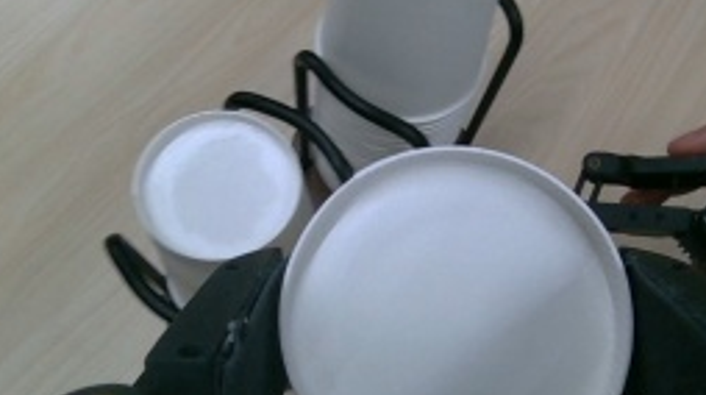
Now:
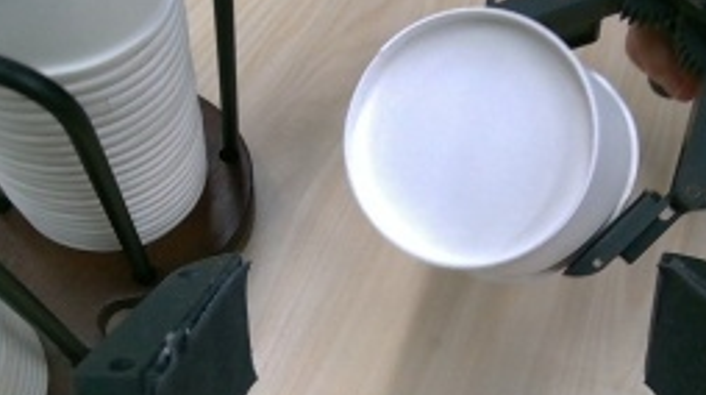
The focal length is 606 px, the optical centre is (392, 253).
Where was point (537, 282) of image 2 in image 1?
hidden
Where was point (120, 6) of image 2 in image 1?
[454, 87]
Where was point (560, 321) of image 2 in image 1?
hidden
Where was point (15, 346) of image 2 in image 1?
hidden
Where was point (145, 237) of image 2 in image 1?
hidden
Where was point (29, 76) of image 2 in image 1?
[408, 131]
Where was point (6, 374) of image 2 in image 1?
hidden
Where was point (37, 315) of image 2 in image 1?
hidden
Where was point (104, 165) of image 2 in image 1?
hidden
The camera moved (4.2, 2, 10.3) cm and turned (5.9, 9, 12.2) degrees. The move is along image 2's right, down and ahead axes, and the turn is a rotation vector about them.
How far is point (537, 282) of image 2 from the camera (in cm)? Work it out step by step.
In image 1: hidden, so can't triangulate
Depth ≈ 27.9 cm
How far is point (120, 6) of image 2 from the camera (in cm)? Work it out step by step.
In image 1: (454, 87)
Lens distortion: small
Corrected for the turn = (454, 87) rotated by (-5.9, -9, -12.2) degrees = (330, 153)
Shift in x = 330 - 120 = 210 px
Pixels from centre = 330 - 392 = -62 px
Depth = (focal length × move right - pixels from centre × move ahead) / shift = (606 × 4.2 - (-62) × 10.3) / 210 = (2545.2 - (-638.6)) / 210 = 3183.8 / 210 = 15.2 cm
